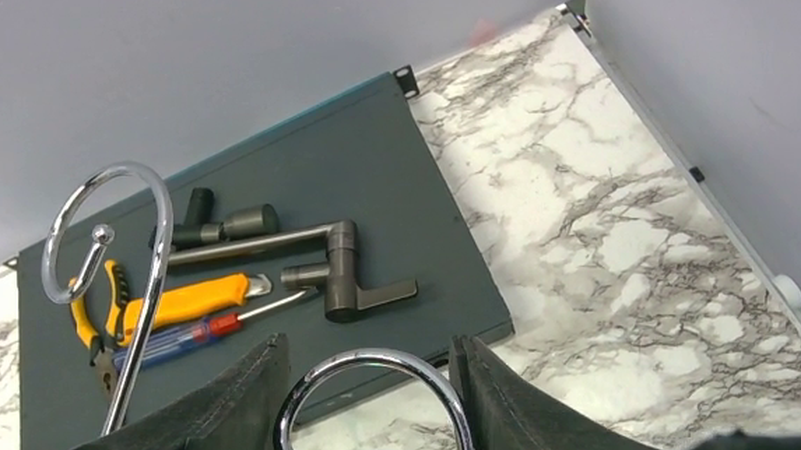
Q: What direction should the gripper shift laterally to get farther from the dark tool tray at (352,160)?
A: right
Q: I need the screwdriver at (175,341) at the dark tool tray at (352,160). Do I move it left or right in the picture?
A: right
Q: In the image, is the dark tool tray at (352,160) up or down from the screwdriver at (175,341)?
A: up
